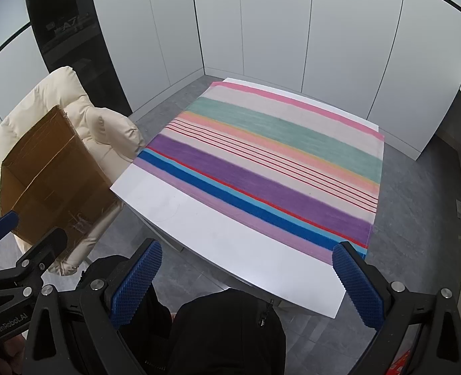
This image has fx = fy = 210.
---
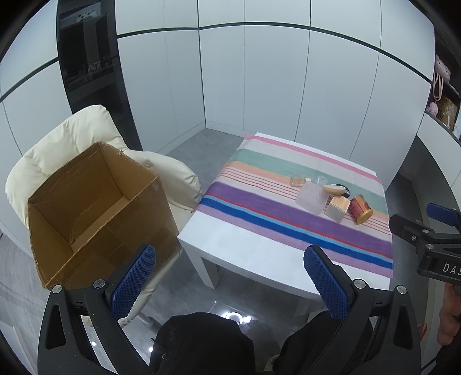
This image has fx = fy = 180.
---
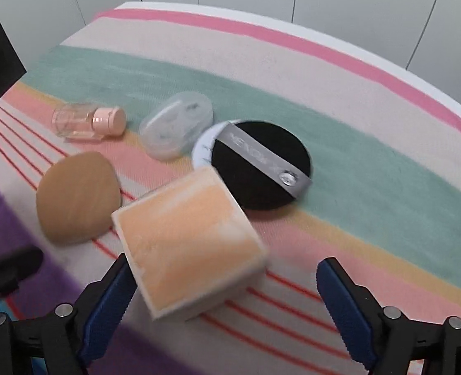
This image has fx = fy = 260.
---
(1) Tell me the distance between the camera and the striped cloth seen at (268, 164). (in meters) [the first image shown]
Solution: 0.461 m from the camera.
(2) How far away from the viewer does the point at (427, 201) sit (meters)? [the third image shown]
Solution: Maybe 0.157 m.
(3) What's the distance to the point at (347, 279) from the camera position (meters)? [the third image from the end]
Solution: About 0.083 m from the camera.
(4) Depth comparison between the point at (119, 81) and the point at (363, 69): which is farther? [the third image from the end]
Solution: The point at (119, 81) is further.
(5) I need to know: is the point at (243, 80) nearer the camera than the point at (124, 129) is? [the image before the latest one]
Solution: No.
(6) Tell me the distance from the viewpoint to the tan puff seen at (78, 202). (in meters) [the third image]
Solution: Maybe 0.145 m.
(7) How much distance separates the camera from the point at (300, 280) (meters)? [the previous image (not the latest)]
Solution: It's 0.315 m away.
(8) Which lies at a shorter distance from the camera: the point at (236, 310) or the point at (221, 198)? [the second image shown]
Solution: That's the point at (221, 198).
